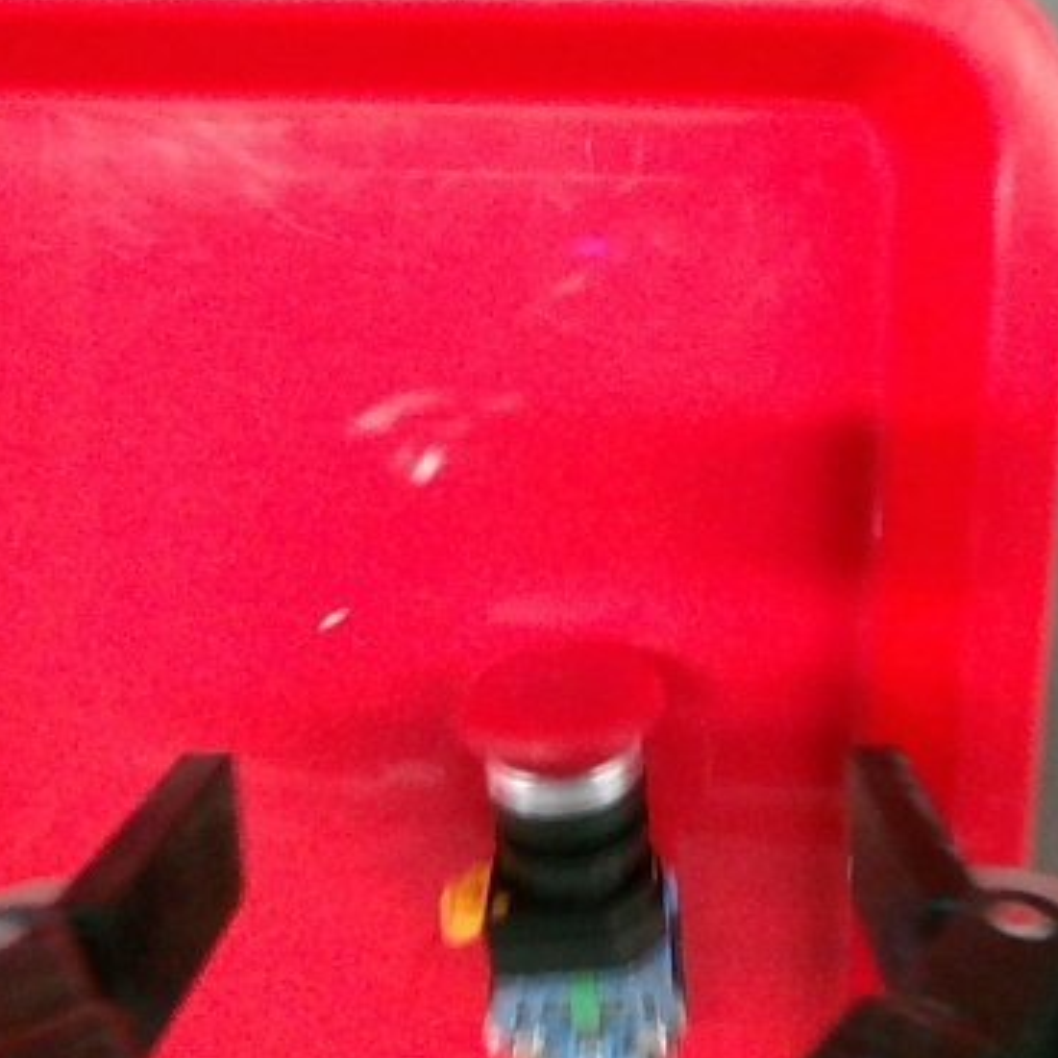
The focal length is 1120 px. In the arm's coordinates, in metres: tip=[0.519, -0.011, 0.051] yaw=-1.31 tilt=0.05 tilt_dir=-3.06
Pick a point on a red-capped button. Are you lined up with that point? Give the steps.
Red-capped button: at (566, 857)
Spot straight below the gripper: (563, 714)
Offset right in the image ≈ 0.000 m
Offset up in the image ≈ -0.023 m
Image right, in the arm's axes = (cos(yaw), sin(yaw)) = (cos(-1.31), sin(-1.31)) = (0.258, -0.966)
Image up, in the arm's axes = (-sin(yaw), cos(yaw)) = (0.966, 0.258)
Move = offset right × image right + offset up × image up = 0.000 × (0.258, -0.966) + (-0.023) × (0.966, 0.258) = (-0.022, -0.006) m
New position = tip + move = (0.519, -0.011) + (-0.022, -0.006) = (0.497, -0.017) m
Distance to move = √((-0.022)² + (-0.006)²) = 0.023 m
Lined up (within 0.02 m)? 0.023 ≥ 0.02, so no
